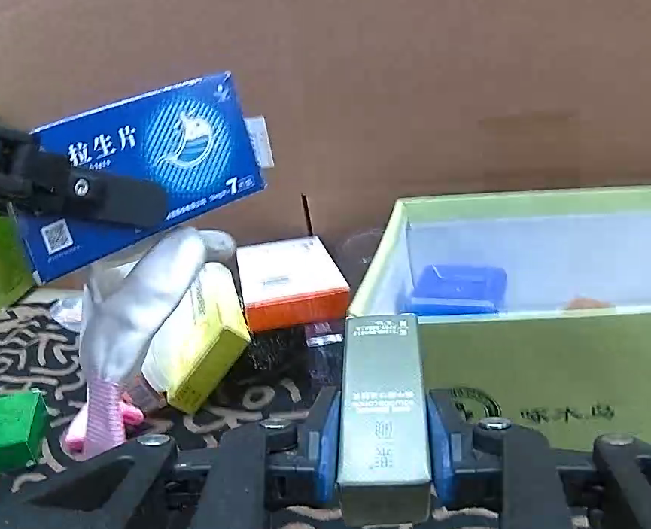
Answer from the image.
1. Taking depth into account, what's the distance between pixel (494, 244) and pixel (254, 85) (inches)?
Around 8.5in.
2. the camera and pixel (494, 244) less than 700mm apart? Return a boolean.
true
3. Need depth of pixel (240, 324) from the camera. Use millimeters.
341mm.
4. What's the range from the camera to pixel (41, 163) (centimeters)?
The camera is 14.4cm from pixel (41, 163).
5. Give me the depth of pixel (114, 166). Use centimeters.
19.7cm or so.
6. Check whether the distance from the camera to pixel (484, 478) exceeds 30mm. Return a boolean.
true
